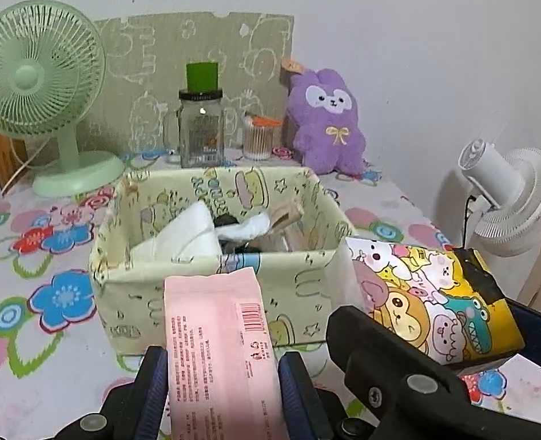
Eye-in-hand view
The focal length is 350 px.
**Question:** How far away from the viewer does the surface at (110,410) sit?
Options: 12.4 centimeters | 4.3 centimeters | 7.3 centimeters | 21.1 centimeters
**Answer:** 7.3 centimeters

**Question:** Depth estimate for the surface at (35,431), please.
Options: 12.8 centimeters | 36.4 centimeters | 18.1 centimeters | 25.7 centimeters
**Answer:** 18.1 centimeters

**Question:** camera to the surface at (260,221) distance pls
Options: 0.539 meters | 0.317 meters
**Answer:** 0.317 meters

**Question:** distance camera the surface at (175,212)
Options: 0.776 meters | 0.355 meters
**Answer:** 0.355 meters

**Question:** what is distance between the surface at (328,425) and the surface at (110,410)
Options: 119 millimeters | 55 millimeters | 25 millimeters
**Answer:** 55 millimeters

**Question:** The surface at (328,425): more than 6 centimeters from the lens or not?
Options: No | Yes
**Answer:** Yes

